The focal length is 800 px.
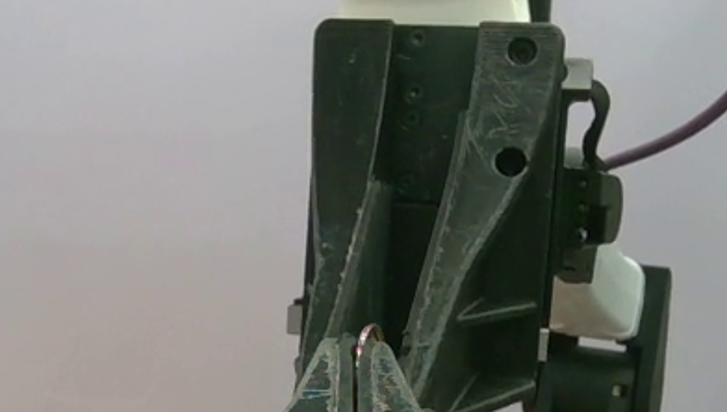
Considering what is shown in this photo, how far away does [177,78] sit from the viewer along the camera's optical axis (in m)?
0.878

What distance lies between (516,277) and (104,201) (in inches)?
29.95

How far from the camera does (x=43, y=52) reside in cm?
89.3

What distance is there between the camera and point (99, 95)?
2.921 feet

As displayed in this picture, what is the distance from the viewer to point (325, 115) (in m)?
0.216

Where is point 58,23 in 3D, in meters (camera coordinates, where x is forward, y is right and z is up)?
(0.887, -0.333, 0.198)

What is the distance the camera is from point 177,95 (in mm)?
880

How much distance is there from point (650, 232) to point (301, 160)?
1.208ft

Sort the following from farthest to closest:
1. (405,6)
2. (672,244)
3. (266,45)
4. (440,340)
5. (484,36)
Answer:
(266,45) > (672,244) > (405,6) > (484,36) > (440,340)

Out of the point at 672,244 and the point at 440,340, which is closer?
the point at 440,340

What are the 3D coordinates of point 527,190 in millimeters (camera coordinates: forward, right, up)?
(214, 44, 4)

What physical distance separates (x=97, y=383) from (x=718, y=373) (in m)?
0.682

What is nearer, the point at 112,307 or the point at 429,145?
the point at 429,145

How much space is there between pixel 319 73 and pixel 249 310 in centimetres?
69.3

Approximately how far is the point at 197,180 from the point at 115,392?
266 mm

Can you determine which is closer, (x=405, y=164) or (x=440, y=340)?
(x=440, y=340)

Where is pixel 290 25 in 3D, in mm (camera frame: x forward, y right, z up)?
(858, -77, 188)

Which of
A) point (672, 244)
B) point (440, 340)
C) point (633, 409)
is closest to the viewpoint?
point (440, 340)

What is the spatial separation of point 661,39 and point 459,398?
706 millimetres

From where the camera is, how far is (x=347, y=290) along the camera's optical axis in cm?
18.2

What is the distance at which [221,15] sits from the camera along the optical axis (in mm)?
866

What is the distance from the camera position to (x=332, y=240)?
194 mm

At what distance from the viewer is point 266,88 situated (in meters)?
0.866
